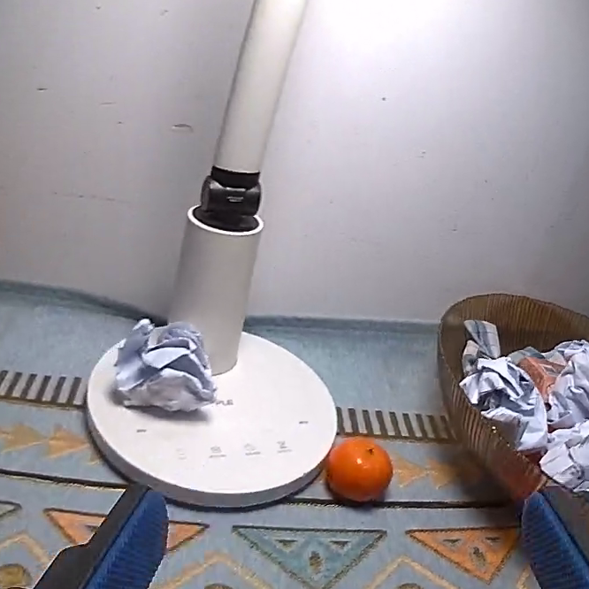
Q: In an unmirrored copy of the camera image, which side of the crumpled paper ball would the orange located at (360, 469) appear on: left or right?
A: right
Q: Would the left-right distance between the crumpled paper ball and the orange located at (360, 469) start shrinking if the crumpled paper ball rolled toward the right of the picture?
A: yes
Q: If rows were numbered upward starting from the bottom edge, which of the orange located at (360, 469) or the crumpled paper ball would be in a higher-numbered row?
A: the crumpled paper ball
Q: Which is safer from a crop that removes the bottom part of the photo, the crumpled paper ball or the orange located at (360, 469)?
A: the crumpled paper ball
